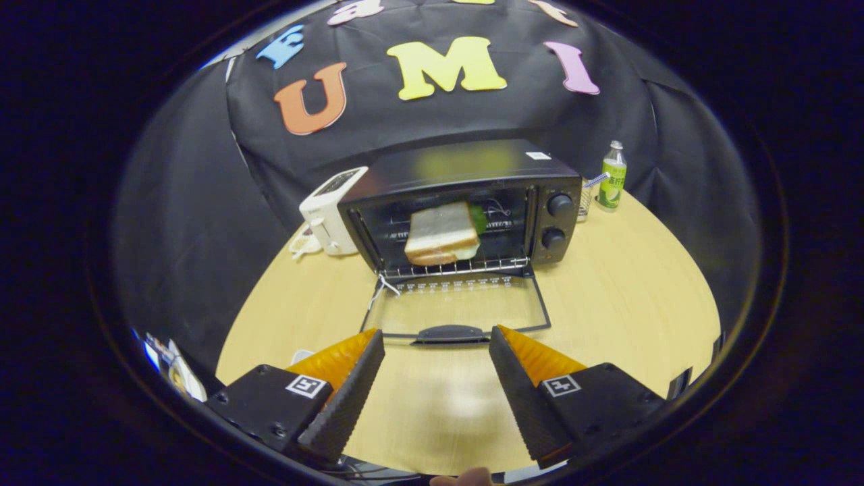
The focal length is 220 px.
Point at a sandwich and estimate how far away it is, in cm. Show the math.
Location: (441, 234)
Edge pixels: (405, 243), (475, 227)
Apparent span = √((475 − 405)² + (243 − 227)²) = 72 px
Actual span ≈ 9.8 cm
Depth = focal length × actual span ÷ apparent span = 220 × 9.8 ÷ 72 = 29.9 cm
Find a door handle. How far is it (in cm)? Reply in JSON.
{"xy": [450, 333], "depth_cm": 27.4}
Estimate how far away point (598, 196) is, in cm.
42.2
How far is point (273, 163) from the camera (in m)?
0.596
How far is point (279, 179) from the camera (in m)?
0.640
